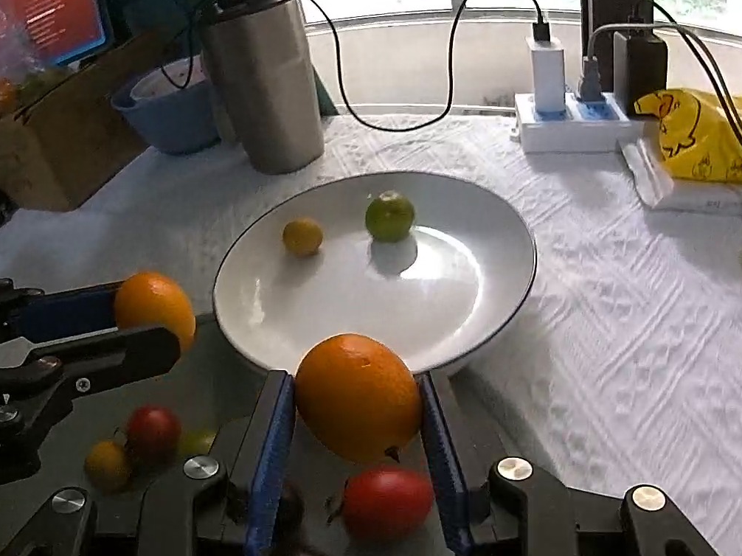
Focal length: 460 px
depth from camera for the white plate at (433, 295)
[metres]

About 0.247 m from the camera.

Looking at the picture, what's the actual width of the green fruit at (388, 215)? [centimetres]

Probably around 3.0 cm.

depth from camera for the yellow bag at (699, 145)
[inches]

I'd estimate 8.9 in.

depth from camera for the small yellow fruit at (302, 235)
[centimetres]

Roughly 28.5 cm from the viewpoint.

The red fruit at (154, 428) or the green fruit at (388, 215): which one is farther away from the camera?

The farther one is the green fruit.

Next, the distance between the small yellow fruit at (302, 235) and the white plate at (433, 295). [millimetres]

Close to 92 mm.

